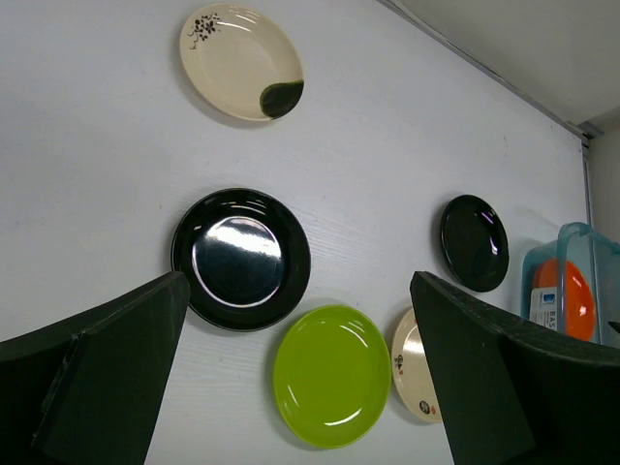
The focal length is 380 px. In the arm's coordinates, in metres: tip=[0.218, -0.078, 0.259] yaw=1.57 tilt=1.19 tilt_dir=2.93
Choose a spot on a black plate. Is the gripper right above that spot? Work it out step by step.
Black plate: pixel (239, 244)
Where the gripper would land: (187, 313)
Offset right in the picture: about 0.049 m
Offset up in the picture: about 0.073 m
Picture right, in the arm's axes = (cos(yaw), sin(yaw)) = (cos(1.57), sin(1.57)) = (0.001, 1.000)
Picture up, in the arm's axes = (-sin(yaw), cos(yaw)) = (-1.000, 0.001)
Move = offset right * picture right + offset up * picture up = 0.049 * (0.001, 1.000) + 0.073 * (-1.000, 0.001) = (-0.073, 0.049) m
Target = tip + move = (0.218, -0.078) + (-0.073, 0.049) = (0.145, -0.029) m
Length of the move = sqrt((-0.073)^2 + 0.049^2) = 0.088 m
Lined up (within 0.02 m)? 0.088 >= 0.02, so no
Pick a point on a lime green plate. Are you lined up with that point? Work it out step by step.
Lime green plate: pixel (332, 372)
Where the gripper would land: (187, 313)
Offset right in the picture: about 0.162 m
Offset up in the picture: about -0.062 m
Picture right, in the arm's axes = (cos(yaw), sin(yaw)) = (cos(1.57), sin(1.57)) = (0.001, 1.000)
Picture up, in the arm's axes = (-sin(yaw), cos(yaw)) = (-1.000, 0.001)
Move = offset right * picture right + offset up * picture up = 0.162 * (0.001, 1.000) + (-0.062) * (-1.000, 0.001) = (0.062, 0.162) m
Target = tip + move = (0.218, -0.078) + (0.062, 0.162) = (0.280, 0.084) m
Length of the move = sqrt(0.062^2 + 0.162^2) = 0.173 m
Lined up (within 0.02 m)? 0.173 >= 0.02, so no
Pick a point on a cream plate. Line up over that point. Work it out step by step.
Cream plate: pixel (239, 60)
Where the gripper would land: (187, 313)
Offset right in the picture: about 0.037 m
Offset up in the picture: about 0.295 m
Picture right, in the arm's axes = (cos(yaw), sin(yaw)) = (cos(1.57), sin(1.57)) = (0.001, 1.000)
Picture up, in the arm's axes = (-sin(yaw), cos(yaw)) = (-1.000, 0.001)
Move = offset right * picture right + offset up * picture up = 0.037 * (0.001, 1.000) + 0.295 * (-1.000, 0.001) = (-0.295, 0.037) m
Target = tip + move = (0.218, -0.078) + (-0.295, 0.037) = (-0.077, -0.041) m
Length of the move = sqrt((-0.295)^2 + 0.037^2) = 0.297 m
Lined up already (within 0.02 m)? 0.297 >= 0.02, so no
